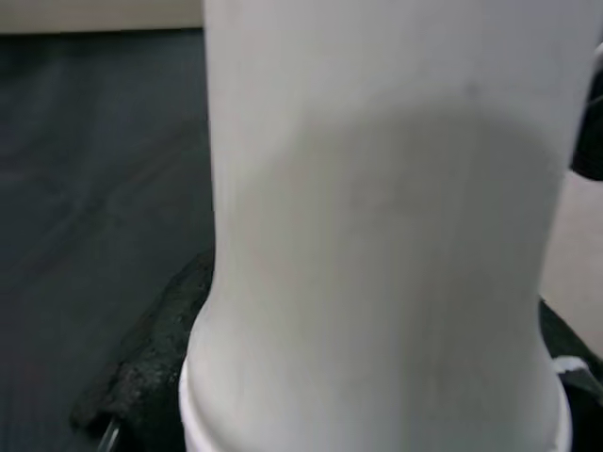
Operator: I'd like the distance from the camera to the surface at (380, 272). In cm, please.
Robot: The camera is 4.8 cm from the surface at (380, 272).
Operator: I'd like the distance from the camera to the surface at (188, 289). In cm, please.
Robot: The camera is 7.0 cm from the surface at (188, 289).
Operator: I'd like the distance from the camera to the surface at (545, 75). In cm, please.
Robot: The camera is 5.1 cm from the surface at (545, 75).
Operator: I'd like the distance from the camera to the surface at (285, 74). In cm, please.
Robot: The camera is 4.5 cm from the surface at (285, 74).
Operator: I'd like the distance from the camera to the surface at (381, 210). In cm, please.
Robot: The camera is 4.5 cm from the surface at (381, 210).
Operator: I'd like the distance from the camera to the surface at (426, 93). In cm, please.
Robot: The camera is 4.5 cm from the surface at (426, 93).
